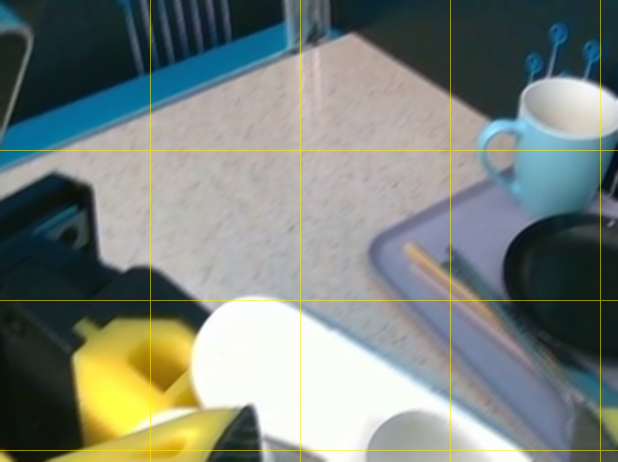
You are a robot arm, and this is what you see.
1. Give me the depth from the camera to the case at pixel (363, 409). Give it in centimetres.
About 11.3 centimetres
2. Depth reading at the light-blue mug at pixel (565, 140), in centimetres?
About 55.2 centimetres
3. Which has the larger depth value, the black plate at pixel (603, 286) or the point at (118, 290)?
The black plate at pixel (603, 286)
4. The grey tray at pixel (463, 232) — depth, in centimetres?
About 62.1 centimetres
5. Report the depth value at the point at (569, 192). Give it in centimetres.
About 59.5 centimetres
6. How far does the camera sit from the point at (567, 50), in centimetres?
About 62.5 centimetres
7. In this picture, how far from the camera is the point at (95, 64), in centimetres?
About 78.8 centimetres
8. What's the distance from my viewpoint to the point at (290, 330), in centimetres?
About 11.6 centimetres
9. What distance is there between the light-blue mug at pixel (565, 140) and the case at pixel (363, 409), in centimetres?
About 48.7 centimetres
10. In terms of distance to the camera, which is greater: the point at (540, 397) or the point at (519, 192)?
The point at (519, 192)
